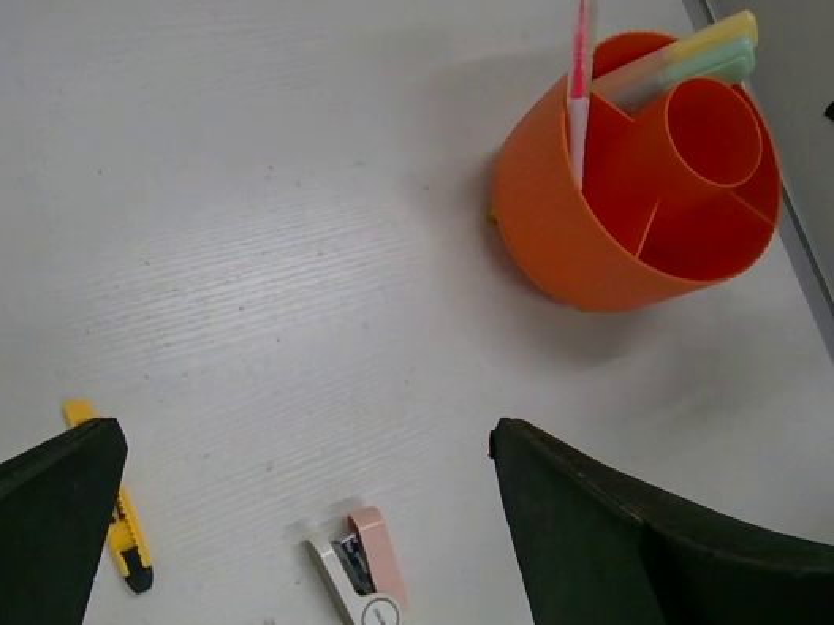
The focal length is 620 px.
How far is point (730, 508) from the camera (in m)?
0.427
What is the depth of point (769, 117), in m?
0.528
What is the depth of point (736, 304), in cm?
46.0
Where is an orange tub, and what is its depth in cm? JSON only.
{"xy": [673, 215], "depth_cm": 34.4}
